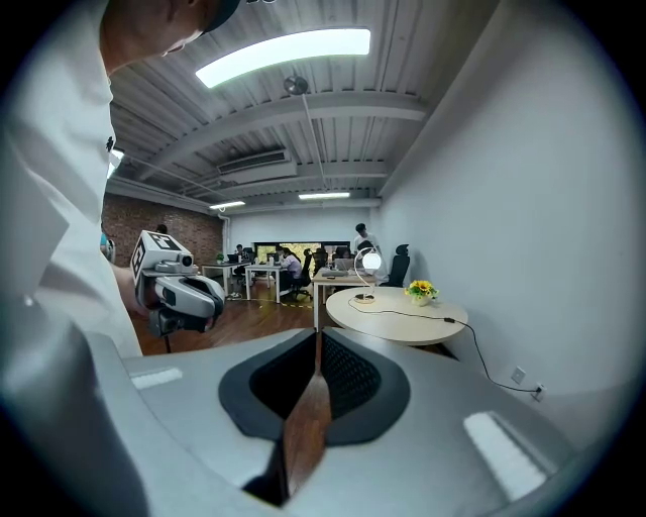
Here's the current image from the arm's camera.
> quick q: the spot at pixel 209,284 under 0.5 feet from the cam? (yes/no)
No
> Need depth of the spot at pixel 308,225 from the camera. Use feet. Use a full sentence.
The estimated depth of the spot at pixel 308,225 from the camera is 16.1 feet.
> Which of the spot at pixel 286,302 or the spot at pixel 322,227 is the shorter distance from the camera? Use a full sentence.
For the spot at pixel 286,302 versus the spot at pixel 322,227, closer to the camera is the spot at pixel 286,302.
> Estimate the distance from the camera to the spot at pixel 356,163. Use feet. Use a full sentence.
The distance between the lens and the spot at pixel 356,163 is 9.5 feet.
> please estimate depth for the spot at pixel 355,274
Use feet. Use a full sentence.
The scene depth at the spot at pixel 355,274 is 7.4 feet.
> The spot at pixel 349,130 — depth in feet? Use a full sentence.
The camera is separated from the spot at pixel 349,130 by 6.6 feet.
> How much is the distance from the spot at pixel 209,284 to the spot at pixel 308,225 in feet? Use a full sentence.
The spot at pixel 308,225 lies at a distance from the spot at pixel 209,284 of about 15.8 feet.
